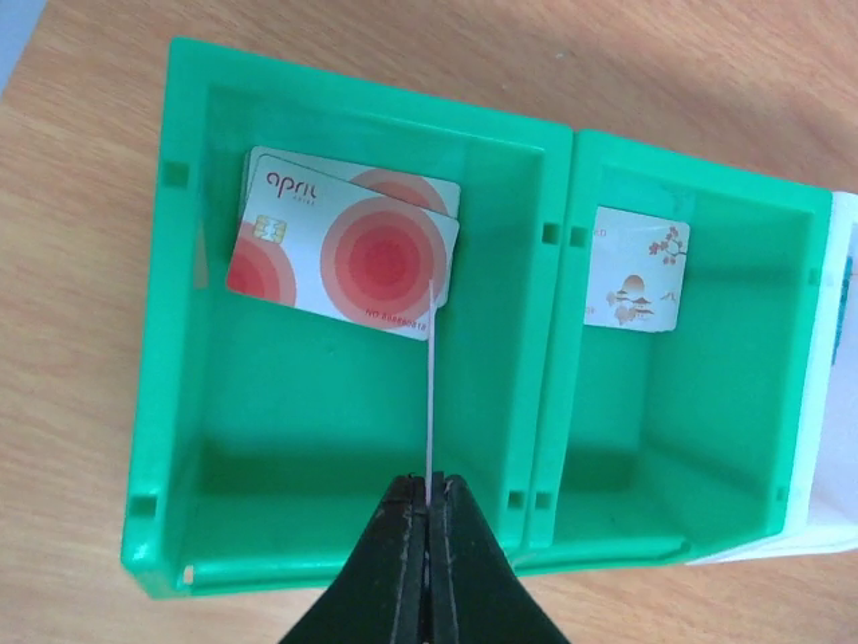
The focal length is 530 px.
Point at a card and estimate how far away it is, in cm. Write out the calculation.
Pixel: (329, 247)
Opposite edges: (241, 220), (450, 275)
Size in pixels = √((450 − 241)² + (275 − 220)²) = 216 px
Actual size ≈ 8.7 cm
Distance from the camera = focal length × actual size ÷ size in pixels = 530 × 8.7 ÷ 216 = 21.3 cm
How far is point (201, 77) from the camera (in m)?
0.135
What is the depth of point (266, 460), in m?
0.224
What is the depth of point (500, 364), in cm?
18.3
